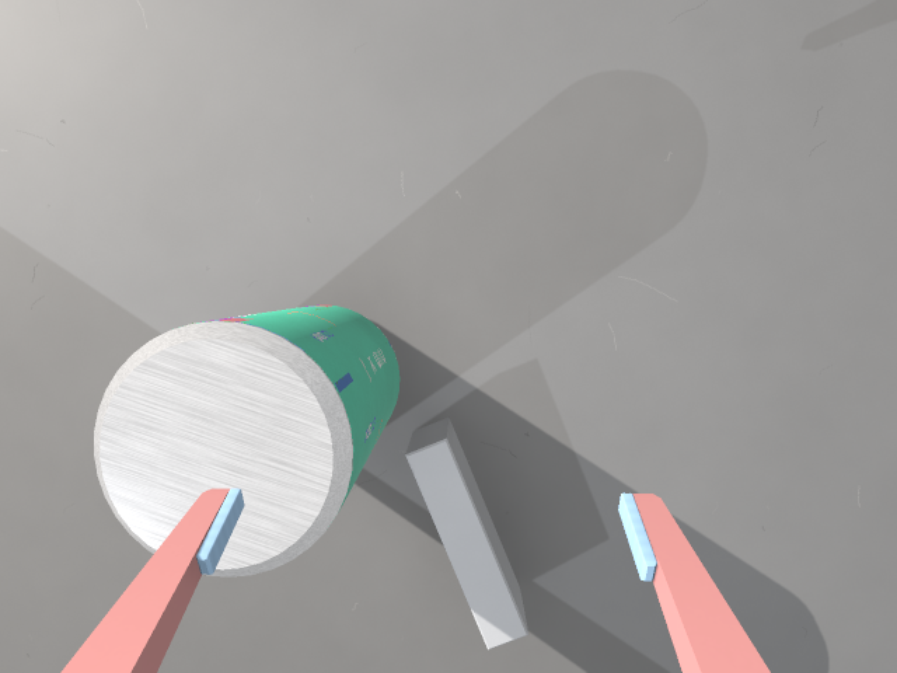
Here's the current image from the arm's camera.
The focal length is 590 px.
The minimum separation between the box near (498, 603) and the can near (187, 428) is 1.2 centimetres.
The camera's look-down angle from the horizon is 85 deg.
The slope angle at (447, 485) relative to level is 0 deg.
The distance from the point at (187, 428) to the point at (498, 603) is 14.8 centimetres.
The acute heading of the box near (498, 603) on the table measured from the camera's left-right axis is 68 deg.
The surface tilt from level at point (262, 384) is 0 deg.
